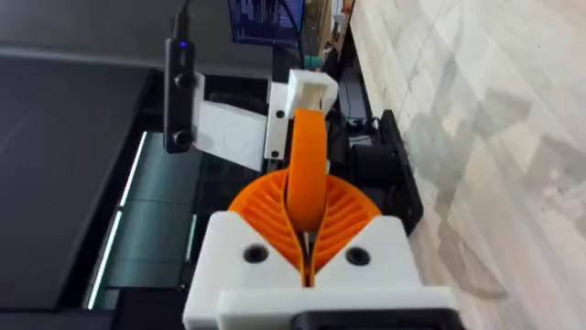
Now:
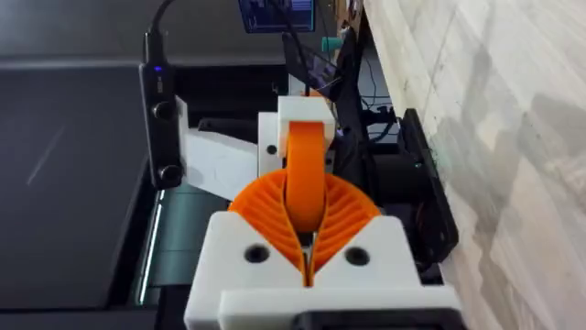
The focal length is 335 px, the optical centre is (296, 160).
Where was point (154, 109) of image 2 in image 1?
[176, 79]
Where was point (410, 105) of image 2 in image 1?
[388, 107]
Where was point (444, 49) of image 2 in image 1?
[420, 58]
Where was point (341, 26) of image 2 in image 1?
[323, 46]
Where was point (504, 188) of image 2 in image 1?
[461, 163]
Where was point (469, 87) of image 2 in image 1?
[438, 87]
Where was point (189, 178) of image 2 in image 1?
[199, 143]
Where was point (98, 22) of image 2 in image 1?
[79, 17]
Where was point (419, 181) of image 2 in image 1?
[393, 167]
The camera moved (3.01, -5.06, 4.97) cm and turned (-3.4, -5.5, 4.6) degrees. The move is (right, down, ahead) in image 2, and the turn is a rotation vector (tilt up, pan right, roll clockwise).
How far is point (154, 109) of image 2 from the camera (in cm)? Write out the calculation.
In image 1: (176, 79)
Lens distortion: small
With the camera's turn undone = (176, 79) rotated by (3.4, 5.5, -4.6) degrees = (203, 69)
Disparity in x = 203 - 154 = 49 px
Pixels from centre = 203 - 296 = -93 px
Depth = (focal length * move right - pixels from centre * move ahead) / disparity = (335 * 3.01 - (-93) * 4.97) / 49 = (1008.35 - (-462.21)) / 49 = 1470.56 / 49 = 30.0 cm
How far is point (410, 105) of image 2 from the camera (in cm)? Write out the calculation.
In image 1: (388, 107)
Lens distortion: small
With the camera's turn undone = (388, 107) rotated by (3.4, 5.5, -4.6) degrees = (419, 76)
Disparity in y = 76 - 105 = -29 px
Pixels from centre = 76 - 160 = -84 px
Depth = (focal length * move down - pixels from centre * move ahead) / disparity = (335 * (-5.06) - (-84) * 4.97) / (-29) = (-1695.1 - (-417.48)) / (-29) = -1277.62 / (-29) = 44.1 cm
